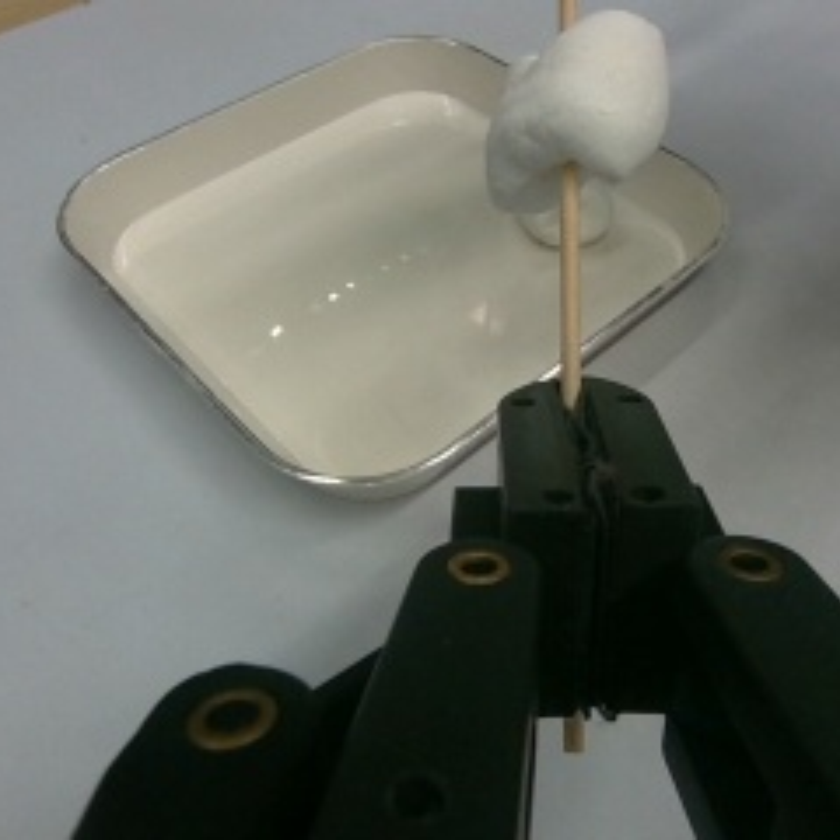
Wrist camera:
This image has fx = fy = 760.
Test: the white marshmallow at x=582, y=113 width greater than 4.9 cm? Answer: no
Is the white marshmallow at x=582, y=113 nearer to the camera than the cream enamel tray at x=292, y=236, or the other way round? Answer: the white marshmallow
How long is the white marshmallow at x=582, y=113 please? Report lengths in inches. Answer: around 1.3 in
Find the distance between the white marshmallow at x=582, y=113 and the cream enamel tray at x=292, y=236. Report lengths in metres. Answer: around 0.143 m
